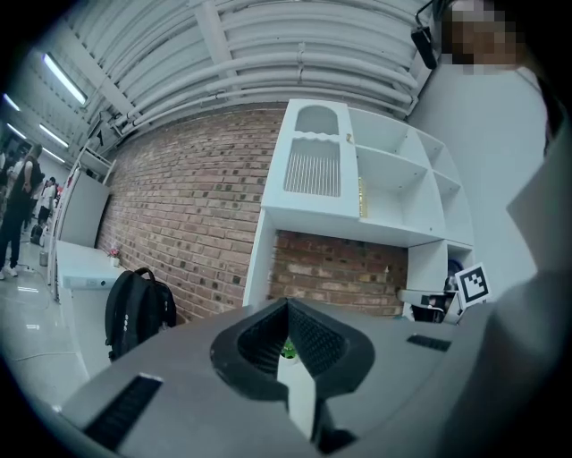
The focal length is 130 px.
farther from camera (the spot at pixel (351, 230) vs the spot at pixel (332, 258)): spot at pixel (332, 258)
the spot at pixel (211, 116) vs the spot at pixel (388, 272) depth delta (millimetres): 474
viewer distance to the spot at pixel (319, 181) (millimetres): 426
depth at the spot at pixel (256, 105) (millimetres): 1073
the spot at pixel (259, 202) depth value (millimetres): 778
